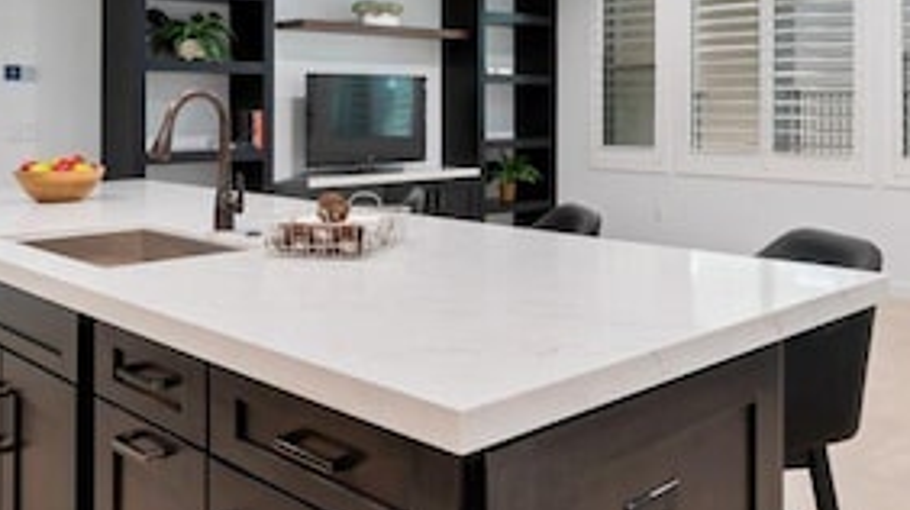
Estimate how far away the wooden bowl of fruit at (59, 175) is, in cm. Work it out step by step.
Edge pixels: (16, 182), (103, 173)
Physical span ≈ 28.1 cm
Span in the image = √((103 − 16)² + (182 − 173)²) = 87 px
Focal length ≈ 950 px
Depth = focal length × physical span ÷ span in the image = 950 × 28.1 ÷ 87 = 306.8 cm
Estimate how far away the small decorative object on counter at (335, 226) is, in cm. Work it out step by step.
Edge pixels: (268, 229), (402, 228)
Physical span ≈ 29.4 cm
Span in the image = √((402 − 268)² + (229 − 228)²) = 134 px
Depth = focal length × physical span ÷ span in the image = 950 × 29.4 ÷ 134 = 208.4 cm
